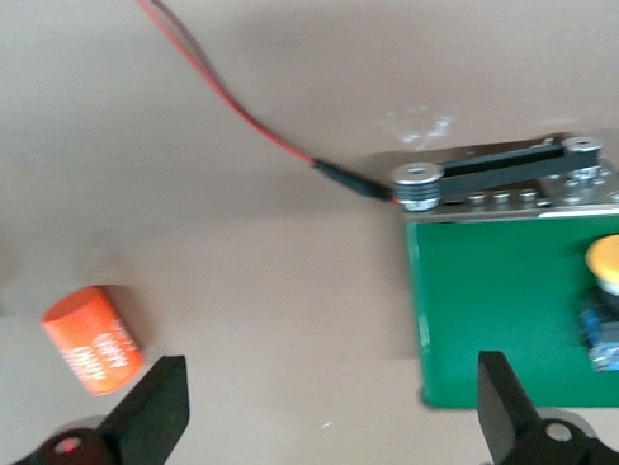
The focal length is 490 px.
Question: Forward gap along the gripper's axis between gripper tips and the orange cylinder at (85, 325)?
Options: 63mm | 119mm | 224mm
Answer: 224mm

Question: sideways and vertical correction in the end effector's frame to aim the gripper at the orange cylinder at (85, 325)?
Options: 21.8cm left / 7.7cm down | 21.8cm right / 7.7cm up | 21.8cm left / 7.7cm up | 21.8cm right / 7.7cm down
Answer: 21.8cm left / 7.7cm down

